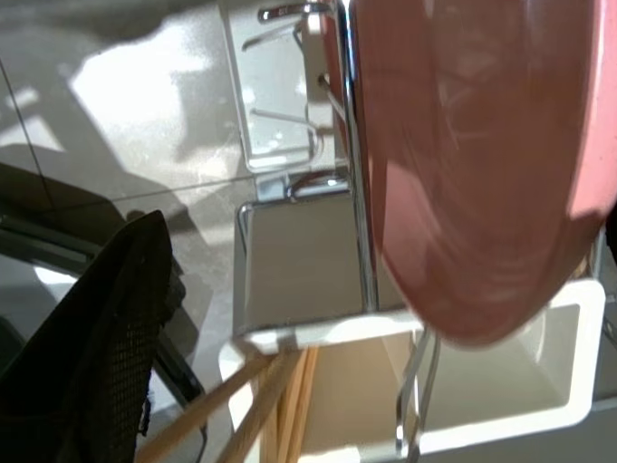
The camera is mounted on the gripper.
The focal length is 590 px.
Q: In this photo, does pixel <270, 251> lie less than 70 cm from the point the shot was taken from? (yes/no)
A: yes
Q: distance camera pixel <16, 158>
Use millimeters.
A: about 761 mm
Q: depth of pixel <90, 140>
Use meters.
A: about 0.760 m
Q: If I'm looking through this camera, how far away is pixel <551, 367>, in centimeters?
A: about 26.6 cm
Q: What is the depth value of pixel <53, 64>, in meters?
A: about 0.726 m
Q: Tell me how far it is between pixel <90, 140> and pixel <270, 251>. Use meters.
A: about 0.540 m
